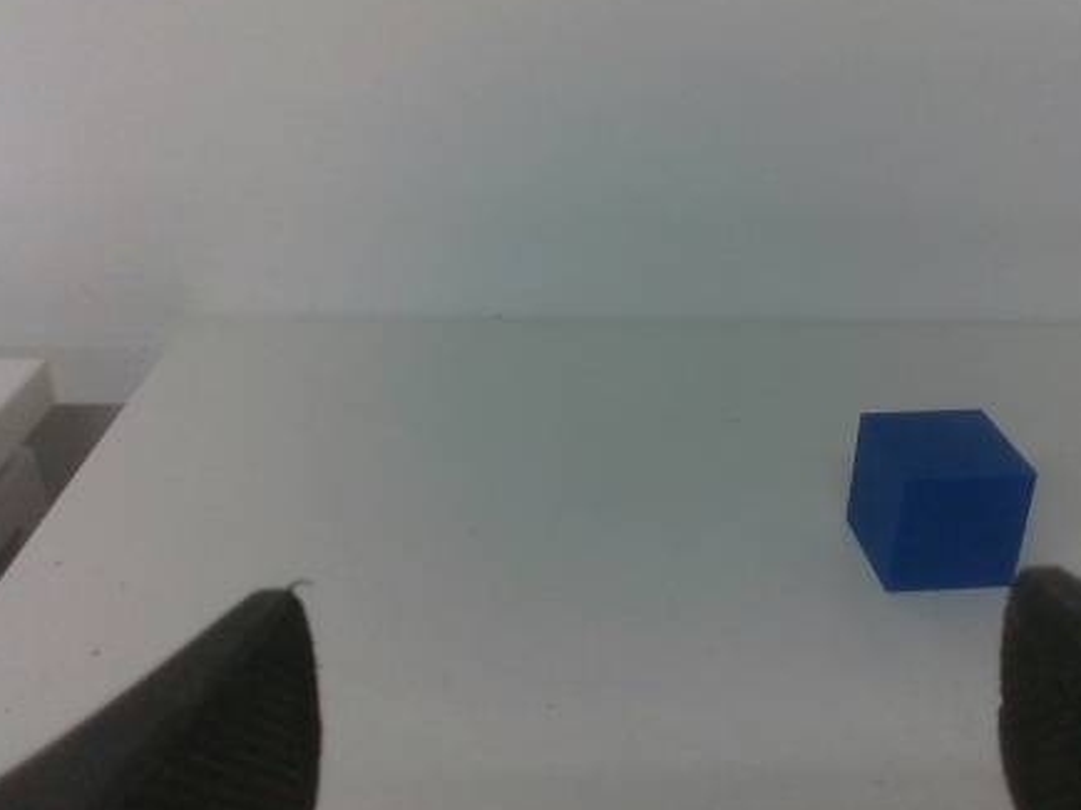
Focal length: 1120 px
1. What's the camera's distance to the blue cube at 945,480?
~0.407 m.
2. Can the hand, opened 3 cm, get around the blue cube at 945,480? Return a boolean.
False
